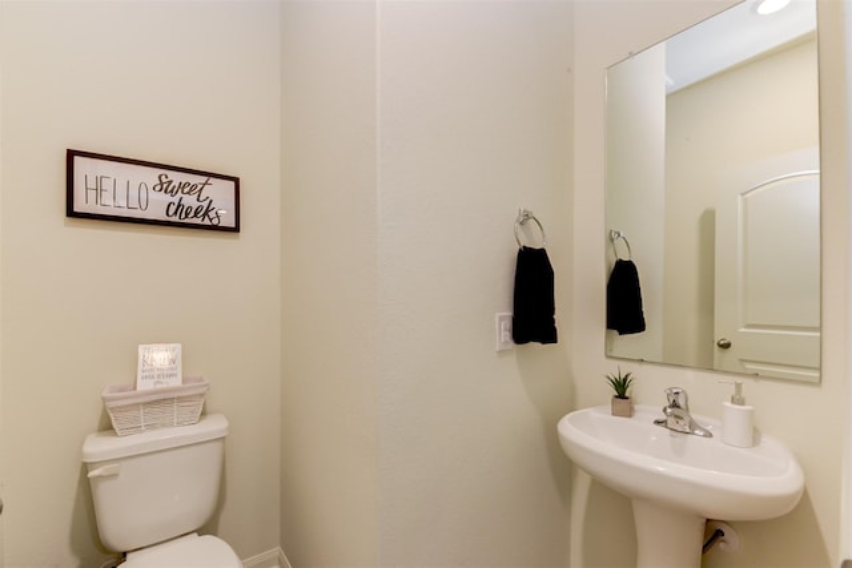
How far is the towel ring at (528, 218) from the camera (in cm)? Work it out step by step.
Opposite edges: (521, 208), (521, 246)
Actual span ≈ 12.9 cm
Span in pixels = 246 - 208 = 38 px
Focal length ≈ 370 px
Depth = focal length * actual span / span in pixels = 370 * 12.9 / 38 = 125.6 cm
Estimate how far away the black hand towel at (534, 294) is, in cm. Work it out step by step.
Opposite edges: (532, 247), (534, 343)
Actual span ≈ 30.0 cm
Span in pixels = sqrt((534 - 532)^2 + (343 - 247)^2) = 96 px
Depth = focal length * actual span / span in pixels = 370 * 30.0 / 96 = 115.6 cm
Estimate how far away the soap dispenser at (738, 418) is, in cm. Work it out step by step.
Opposite edges: (736, 381), (739, 447)
Actual span ≈ 17.3 cm
Span in pixels = sqrt((739 - 736)^2 + (447 - 381)^2) = 66 px
Depth = focal length * actual span / span in pixels = 370 * 17.3 / 66 = 97.0 cm
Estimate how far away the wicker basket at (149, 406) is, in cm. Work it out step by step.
Opposite edges: (102, 402), (208, 389)
Actual span ≈ 36.4 cm
Span in pixels = sqrt((208 - 102)^2 + (402 - 389)^2) = 107 px
Depth = focal length * actual span / span in pixels = 370 * 36.4 / 107 = 125.9 cm
